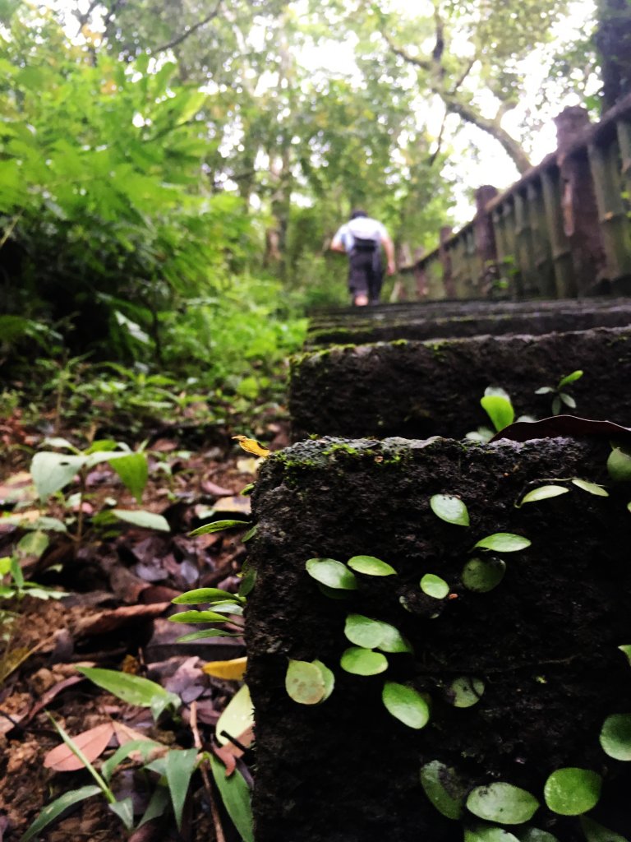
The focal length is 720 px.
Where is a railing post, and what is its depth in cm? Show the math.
Pixel: (580, 202)
Endpoints: (568, 108), (590, 293)
Size in the image = √((590 - 568)² + (293 - 108)²) = 186 px
True size ≈ 106.4 cm
Depth = focal length · true size / size in the image = 720 · 106.4 / 186 = 411.9 cm
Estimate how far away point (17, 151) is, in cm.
324.6
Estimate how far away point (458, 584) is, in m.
1.073
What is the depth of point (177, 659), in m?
1.621
